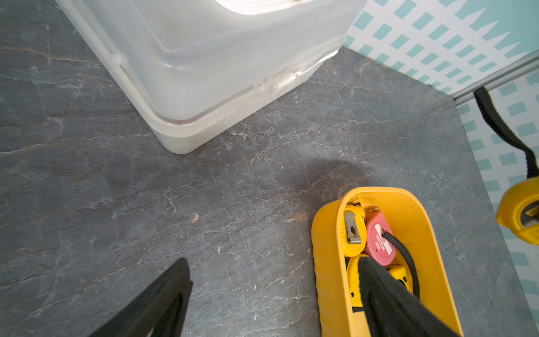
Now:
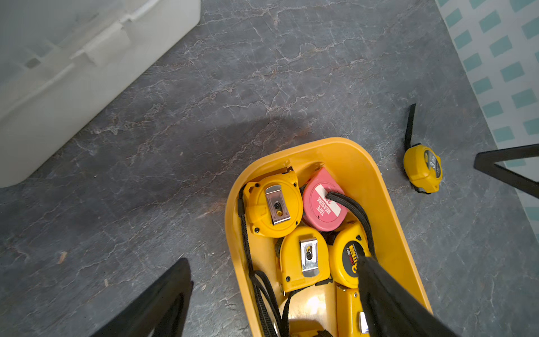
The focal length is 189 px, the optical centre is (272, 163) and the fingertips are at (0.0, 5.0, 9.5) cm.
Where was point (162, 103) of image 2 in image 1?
[275, 127]
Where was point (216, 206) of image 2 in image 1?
[299, 216]
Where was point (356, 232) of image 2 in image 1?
[402, 274]
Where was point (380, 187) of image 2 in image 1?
[432, 239]
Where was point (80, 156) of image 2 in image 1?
[220, 147]
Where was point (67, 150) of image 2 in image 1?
[214, 141]
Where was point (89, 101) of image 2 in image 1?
[243, 113]
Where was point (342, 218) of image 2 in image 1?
[392, 258]
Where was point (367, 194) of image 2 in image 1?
[416, 243]
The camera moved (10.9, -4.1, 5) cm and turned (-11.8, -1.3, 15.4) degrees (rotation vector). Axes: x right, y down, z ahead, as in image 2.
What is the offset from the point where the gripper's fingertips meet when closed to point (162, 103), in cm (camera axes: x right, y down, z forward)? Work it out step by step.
In image 1: (275, 127)
Lens distortion: small
Corrected for the turn = (275, 127) rotated by (11.8, 1.3, -15.4) degrees = (264, 85)
Shift in x = 264 − 162 = 102 px
Pixels from centre = 264 − 272 = -8 px
Depth = (focal length × move right − pixels from centre × move ahead) / shift = (189 × 10.9 − (-8) × 5) / 102 = (2060.1 − (-40)) / 102 = 2100.1 / 102 = 20.6 cm
Right of the camera ≈ -12.1 cm
Down from the camera ≈ -6.2 cm
Offset = (right, down, depth) − fingertips = (-12.1, -6.2, 20.6) − (0.0, 5.0, 9.5) = (-12.1, -11.2, 11.1) cm
Between the fingers? no
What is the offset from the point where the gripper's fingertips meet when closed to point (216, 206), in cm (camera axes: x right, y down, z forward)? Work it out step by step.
In image 1: (299, 216)
Lens distortion: small
Corrected for the turn = (299, 216) rotated by (11.8, 1.3, -15.4) degrees = (310, 167)
Shift in x = 310 − 216 = 94 px
Pixels from centre = 310 − 272 = 38 px
Depth = (focal length × move right − pixels from centre × move ahead) / shift = (189 × 10.9 − 38 × 5) / 94 = (2060.1 − 190) / 94 = 1870.1 / 94 = 19.9 cm
Right of the camera ≈ -5.9 cm
Down from the camera ≈ 4.2 cm
Offset = (right, down, depth) − fingertips = (-5.9, 4.2, 19.9) − (0.0, 5.0, 9.5) = (-5.9, -0.8, 10.4) cm
Between the fingers? no
